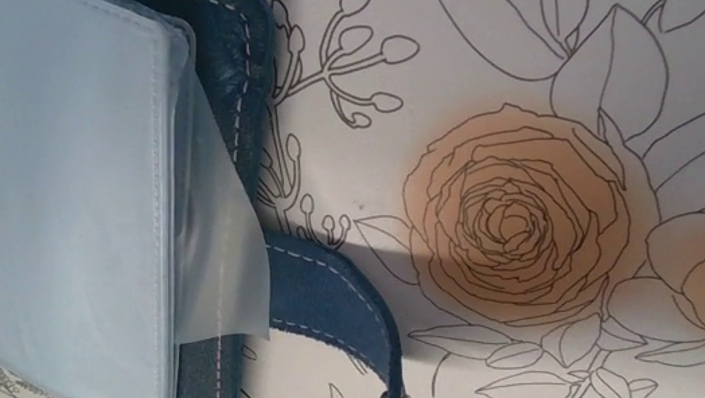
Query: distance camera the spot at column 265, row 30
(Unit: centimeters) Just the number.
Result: 9.4
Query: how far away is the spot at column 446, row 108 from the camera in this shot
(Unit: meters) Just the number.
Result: 0.090
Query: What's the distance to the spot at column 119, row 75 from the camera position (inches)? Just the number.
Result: 3.8
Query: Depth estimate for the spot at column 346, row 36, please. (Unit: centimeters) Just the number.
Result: 9.2
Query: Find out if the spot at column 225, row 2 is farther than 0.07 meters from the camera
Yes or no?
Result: Yes
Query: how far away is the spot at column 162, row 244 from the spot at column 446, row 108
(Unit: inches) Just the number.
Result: 2.2
